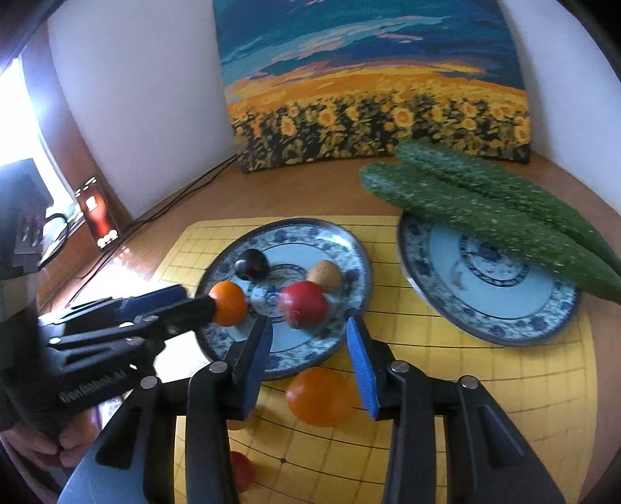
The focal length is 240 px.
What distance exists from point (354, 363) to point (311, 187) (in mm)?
245

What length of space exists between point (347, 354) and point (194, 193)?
0.40 m

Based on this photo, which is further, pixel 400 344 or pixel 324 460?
pixel 400 344

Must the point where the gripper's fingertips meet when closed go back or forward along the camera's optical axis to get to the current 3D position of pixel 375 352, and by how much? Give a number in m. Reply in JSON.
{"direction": "back", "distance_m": 0.044}

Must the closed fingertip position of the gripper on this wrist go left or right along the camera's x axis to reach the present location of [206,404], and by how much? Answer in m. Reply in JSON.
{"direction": "left", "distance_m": 0.032}

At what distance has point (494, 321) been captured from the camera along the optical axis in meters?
0.12

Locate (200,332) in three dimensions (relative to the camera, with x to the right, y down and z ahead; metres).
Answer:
(-0.086, 0.056, 0.166)

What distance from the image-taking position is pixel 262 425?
0.399 ft

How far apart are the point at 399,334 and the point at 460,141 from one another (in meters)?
0.29

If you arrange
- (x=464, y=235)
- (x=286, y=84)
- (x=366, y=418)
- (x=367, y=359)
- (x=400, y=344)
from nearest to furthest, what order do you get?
(x=367, y=359), (x=366, y=418), (x=400, y=344), (x=464, y=235), (x=286, y=84)

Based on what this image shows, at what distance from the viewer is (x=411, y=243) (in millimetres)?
172

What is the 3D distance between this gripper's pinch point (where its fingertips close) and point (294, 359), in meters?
0.03

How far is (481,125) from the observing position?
234 mm

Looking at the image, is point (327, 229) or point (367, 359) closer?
point (367, 359)

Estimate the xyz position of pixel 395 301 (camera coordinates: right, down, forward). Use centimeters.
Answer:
(5.9, 2.9, 15.9)

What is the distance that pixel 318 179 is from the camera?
306 mm

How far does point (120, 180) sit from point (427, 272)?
56.2 cm

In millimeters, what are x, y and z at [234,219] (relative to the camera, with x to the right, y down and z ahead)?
(-95, -51, 286)

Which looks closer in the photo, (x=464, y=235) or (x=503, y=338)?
(x=503, y=338)

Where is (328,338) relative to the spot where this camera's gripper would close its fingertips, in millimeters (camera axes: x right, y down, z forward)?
(10, 13, 16)

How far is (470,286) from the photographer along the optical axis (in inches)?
5.59

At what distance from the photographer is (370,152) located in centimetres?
31.2

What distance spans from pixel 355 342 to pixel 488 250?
0.14 meters

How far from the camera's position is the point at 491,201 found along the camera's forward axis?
130 mm

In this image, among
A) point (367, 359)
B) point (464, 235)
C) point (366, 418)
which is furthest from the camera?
point (464, 235)

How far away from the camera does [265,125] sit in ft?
1.08

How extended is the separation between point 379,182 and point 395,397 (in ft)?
0.52
